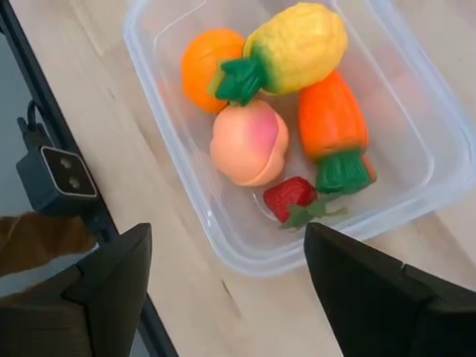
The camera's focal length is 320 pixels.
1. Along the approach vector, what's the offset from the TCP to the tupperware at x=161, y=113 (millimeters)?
87 mm
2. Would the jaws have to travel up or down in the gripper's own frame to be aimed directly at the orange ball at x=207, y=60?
up
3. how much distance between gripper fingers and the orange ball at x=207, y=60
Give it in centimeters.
13.7 cm
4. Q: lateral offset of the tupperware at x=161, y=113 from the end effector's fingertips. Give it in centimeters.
3.4 cm left
